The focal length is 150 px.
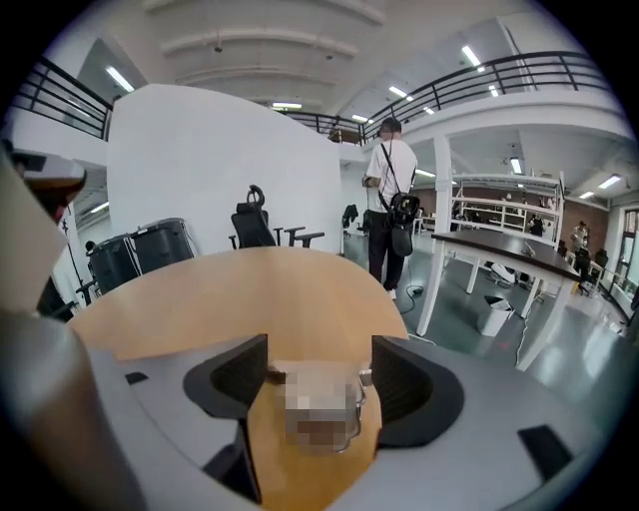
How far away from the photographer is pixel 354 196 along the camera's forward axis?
587.8cm

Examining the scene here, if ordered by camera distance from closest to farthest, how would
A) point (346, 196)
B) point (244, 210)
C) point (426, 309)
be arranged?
point (426, 309) → point (244, 210) → point (346, 196)

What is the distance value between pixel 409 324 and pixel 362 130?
19.441 feet

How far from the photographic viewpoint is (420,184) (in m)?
5.939

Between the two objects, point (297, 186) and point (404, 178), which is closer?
point (404, 178)

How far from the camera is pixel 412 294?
161.8cm

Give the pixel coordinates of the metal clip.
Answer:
(318, 369)

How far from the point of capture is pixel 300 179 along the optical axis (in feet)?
7.525

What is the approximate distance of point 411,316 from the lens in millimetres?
1276

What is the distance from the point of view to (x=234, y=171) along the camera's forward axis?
184.3 centimetres

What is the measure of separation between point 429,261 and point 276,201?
3027 millimetres

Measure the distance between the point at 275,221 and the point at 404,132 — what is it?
367.8cm

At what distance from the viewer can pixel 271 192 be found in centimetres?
215.6

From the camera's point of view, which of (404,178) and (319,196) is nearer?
(404,178)

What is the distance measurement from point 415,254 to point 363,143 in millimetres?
4183

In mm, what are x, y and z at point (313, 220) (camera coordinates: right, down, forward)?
(-52, -692, 2572)

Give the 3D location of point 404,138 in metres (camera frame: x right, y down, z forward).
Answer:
(2.148, -2.948, 2.765)

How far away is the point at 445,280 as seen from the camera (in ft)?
5.828
